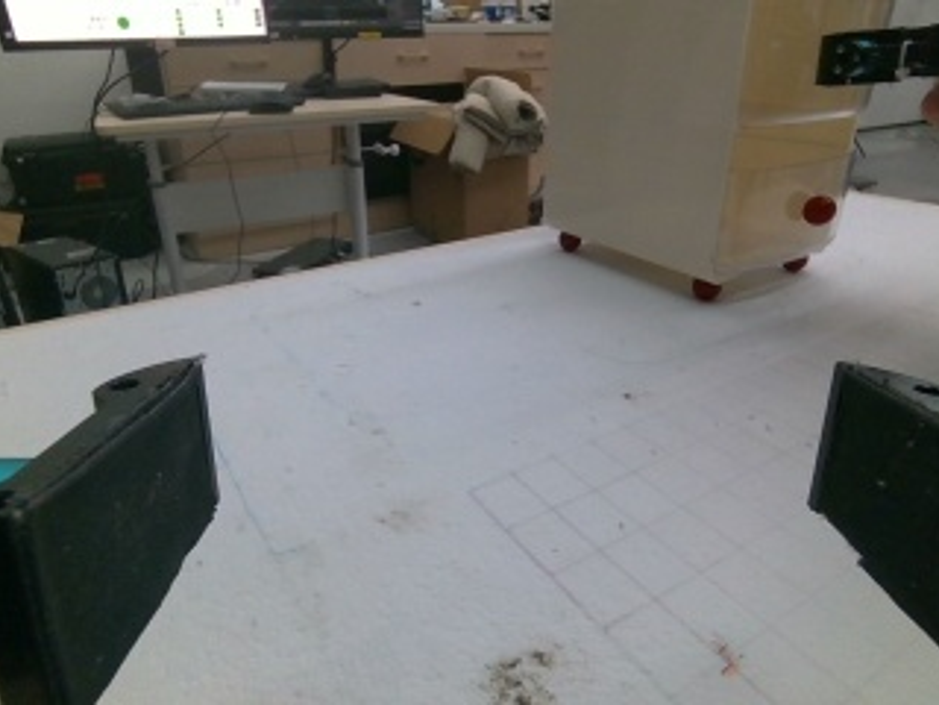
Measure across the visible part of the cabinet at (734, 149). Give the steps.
Real size ≈ 19.3 cm
Edges: (547, 149), (852, 149)
Size in pixels = 852 - 547 = 305 px
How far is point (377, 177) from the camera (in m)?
2.699
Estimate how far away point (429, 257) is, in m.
0.497
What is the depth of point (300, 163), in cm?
205.2
